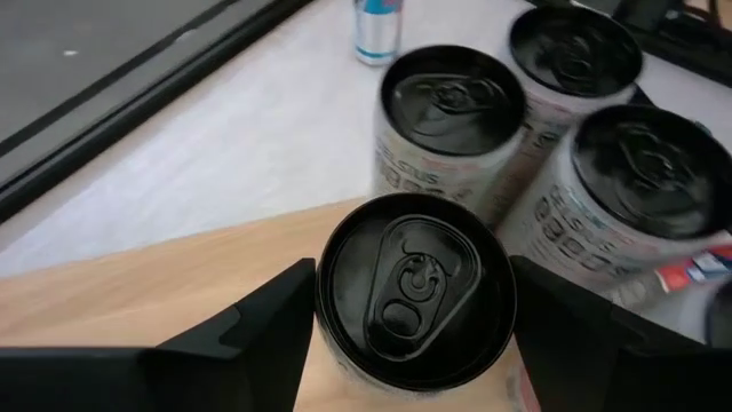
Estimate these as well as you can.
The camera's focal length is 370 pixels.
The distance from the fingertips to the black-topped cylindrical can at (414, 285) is 1.2 cm.
